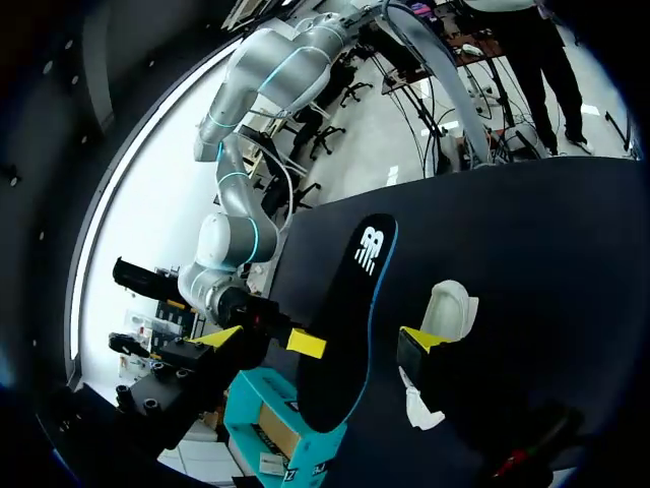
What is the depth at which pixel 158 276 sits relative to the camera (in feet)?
5.813

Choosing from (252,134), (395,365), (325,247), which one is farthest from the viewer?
(252,134)

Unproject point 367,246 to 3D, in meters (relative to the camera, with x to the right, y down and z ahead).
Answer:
(0.049, -0.003, 0.238)

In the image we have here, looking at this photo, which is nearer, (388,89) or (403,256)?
(403,256)

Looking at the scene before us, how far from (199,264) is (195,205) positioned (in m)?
2.848

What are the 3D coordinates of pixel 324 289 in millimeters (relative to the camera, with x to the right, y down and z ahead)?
(4, 128, 685)

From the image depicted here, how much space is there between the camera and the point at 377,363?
445mm

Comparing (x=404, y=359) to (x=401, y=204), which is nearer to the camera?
(x=404, y=359)

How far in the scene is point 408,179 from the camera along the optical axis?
1.585 metres

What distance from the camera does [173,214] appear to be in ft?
8.055

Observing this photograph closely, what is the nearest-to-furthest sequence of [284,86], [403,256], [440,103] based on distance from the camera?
[284,86] < [403,256] < [440,103]

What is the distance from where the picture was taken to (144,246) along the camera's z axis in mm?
2190

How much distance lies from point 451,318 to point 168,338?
9.666 ft

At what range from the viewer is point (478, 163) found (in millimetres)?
802

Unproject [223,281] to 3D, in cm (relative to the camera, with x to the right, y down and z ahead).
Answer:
(-16.4, 5.2, 32.6)

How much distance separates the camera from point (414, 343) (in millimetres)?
84

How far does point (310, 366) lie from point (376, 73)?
14.512 ft

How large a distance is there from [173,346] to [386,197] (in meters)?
0.656

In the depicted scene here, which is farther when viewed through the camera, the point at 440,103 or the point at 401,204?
the point at 440,103

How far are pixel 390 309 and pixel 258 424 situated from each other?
71.9cm

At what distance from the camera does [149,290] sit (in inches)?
63.34

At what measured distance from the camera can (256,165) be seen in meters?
2.685

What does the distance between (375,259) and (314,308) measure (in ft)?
1.650
